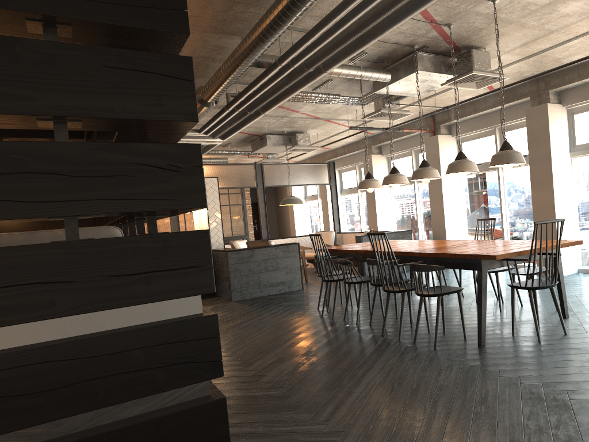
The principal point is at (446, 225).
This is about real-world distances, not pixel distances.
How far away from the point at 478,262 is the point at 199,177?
8.16 feet

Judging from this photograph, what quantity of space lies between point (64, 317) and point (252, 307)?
5.38 m

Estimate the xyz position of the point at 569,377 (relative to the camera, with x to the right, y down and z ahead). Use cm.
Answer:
(83, 102, 321)

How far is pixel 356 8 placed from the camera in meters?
3.60

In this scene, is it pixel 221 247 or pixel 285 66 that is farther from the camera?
pixel 221 247

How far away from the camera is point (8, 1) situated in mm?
1766

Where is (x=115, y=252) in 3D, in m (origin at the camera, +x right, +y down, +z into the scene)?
(-1.34, 0.11, 1.95)

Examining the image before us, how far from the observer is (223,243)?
28.5 feet

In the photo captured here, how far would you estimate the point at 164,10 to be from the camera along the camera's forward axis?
207 cm

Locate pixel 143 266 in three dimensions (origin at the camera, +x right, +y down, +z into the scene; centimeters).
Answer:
(-127, 17, 201)

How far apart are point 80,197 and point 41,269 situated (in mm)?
299

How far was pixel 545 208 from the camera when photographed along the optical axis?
7500mm

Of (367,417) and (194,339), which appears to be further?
(367,417)

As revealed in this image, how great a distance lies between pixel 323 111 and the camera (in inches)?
334

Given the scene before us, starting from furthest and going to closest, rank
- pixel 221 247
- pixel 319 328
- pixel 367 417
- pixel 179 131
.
pixel 221 247 > pixel 319 328 > pixel 367 417 > pixel 179 131

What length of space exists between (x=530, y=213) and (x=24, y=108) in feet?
24.2

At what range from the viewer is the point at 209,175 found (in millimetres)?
11344

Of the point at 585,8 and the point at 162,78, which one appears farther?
the point at 585,8

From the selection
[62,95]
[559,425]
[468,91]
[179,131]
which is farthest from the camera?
[468,91]

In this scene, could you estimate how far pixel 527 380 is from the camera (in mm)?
3225

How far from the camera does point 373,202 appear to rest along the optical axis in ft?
38.9

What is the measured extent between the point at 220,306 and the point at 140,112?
19.6ft

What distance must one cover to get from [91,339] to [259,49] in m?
3.24
